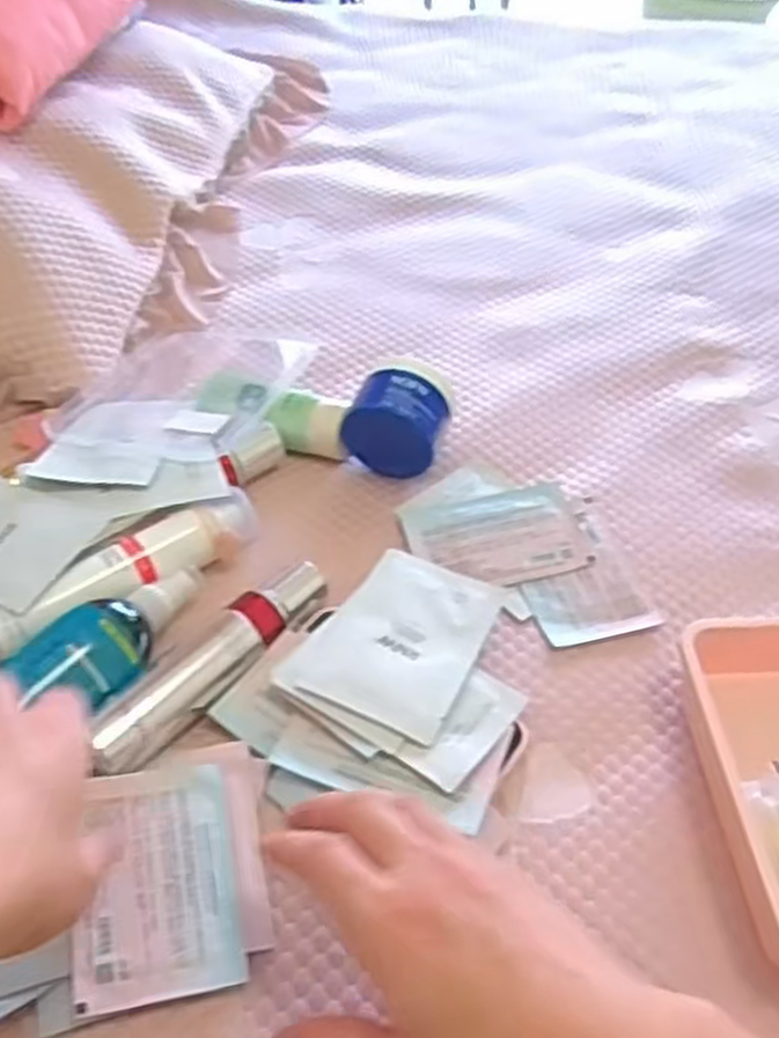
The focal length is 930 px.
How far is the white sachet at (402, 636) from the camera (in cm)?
55.7
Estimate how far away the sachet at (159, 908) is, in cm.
45.6
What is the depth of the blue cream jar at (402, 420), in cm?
66.7
